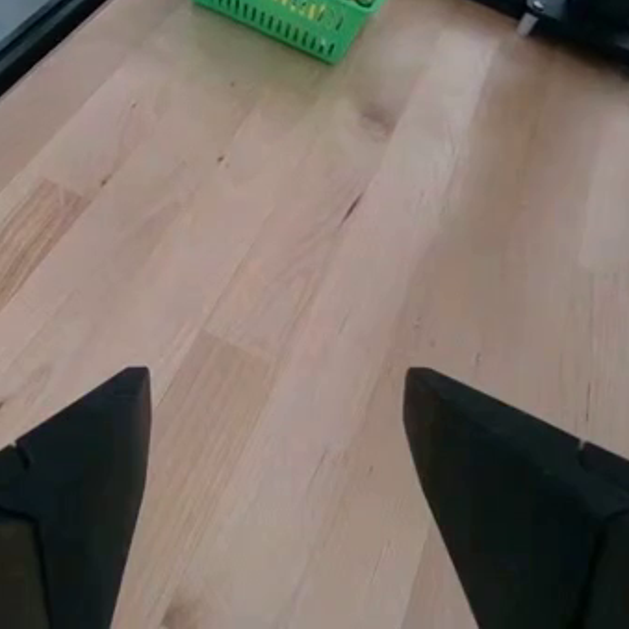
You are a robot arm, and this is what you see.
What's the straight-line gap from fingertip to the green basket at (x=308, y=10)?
It's 38.1 centimetres.
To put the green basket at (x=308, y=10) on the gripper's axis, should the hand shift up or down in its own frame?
Shift up.
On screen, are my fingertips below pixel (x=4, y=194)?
Yes.
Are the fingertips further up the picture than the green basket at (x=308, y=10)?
No.
